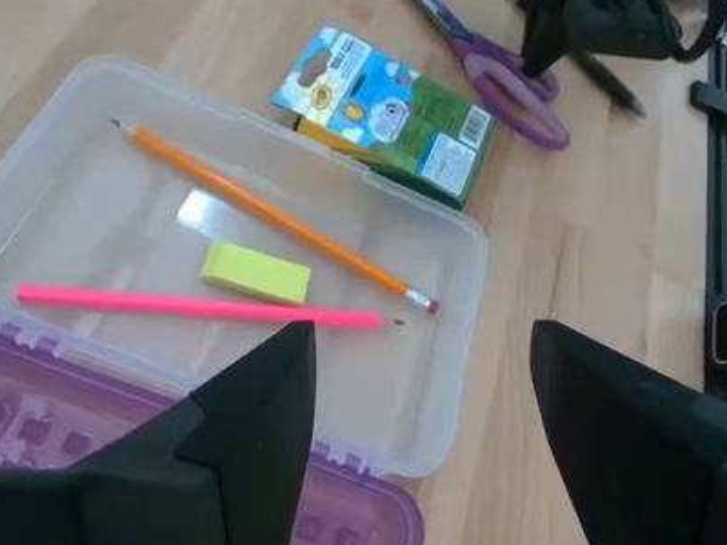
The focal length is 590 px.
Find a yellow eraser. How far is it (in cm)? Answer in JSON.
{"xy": [257, 275], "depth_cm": 27.7}
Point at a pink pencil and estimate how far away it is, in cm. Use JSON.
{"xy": [35, 295], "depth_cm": 24.6}
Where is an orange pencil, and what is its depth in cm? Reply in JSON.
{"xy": [140, 135], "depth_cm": 29.2}
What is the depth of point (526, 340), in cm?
32.8
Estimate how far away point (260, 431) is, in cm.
7.2
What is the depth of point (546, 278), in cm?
35.1
